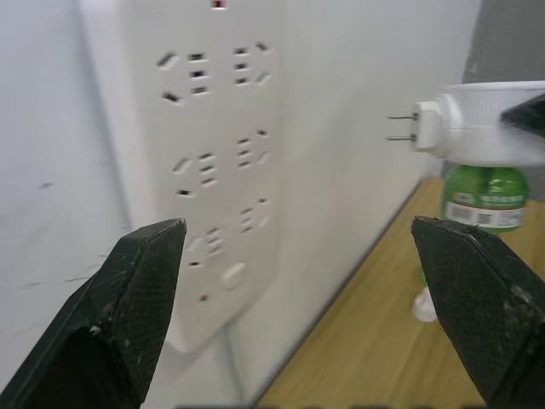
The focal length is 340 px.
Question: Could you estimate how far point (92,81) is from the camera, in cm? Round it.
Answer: 13 centimeters

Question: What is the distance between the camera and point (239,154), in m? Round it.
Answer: 0.17 meters

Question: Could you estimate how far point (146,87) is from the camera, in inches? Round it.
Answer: 5 inches

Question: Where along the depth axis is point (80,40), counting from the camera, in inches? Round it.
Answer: 5 inches

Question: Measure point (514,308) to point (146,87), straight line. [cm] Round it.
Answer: 12 centimeters

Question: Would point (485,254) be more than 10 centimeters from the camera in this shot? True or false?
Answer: false

